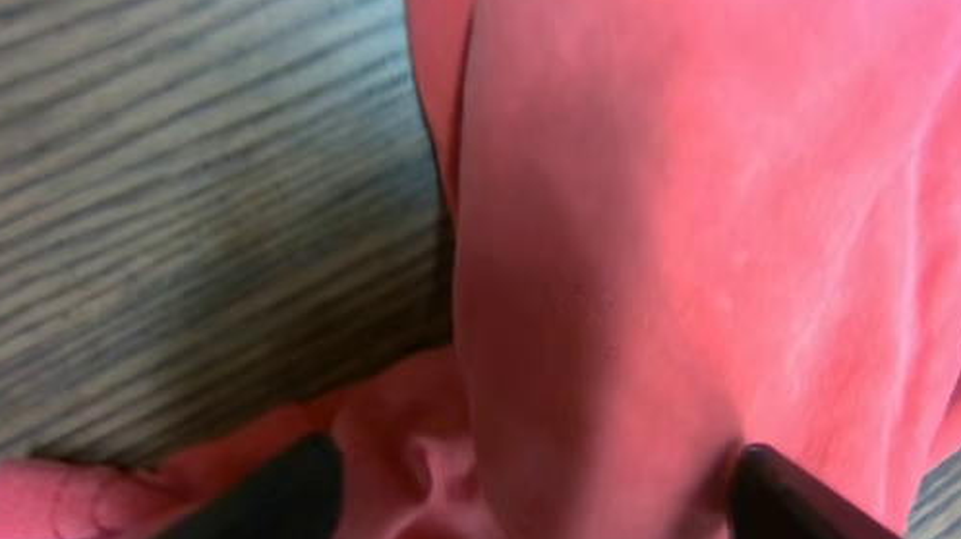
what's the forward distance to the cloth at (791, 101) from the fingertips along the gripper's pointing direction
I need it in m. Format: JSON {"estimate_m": 0.031}
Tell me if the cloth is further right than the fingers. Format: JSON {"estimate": true}
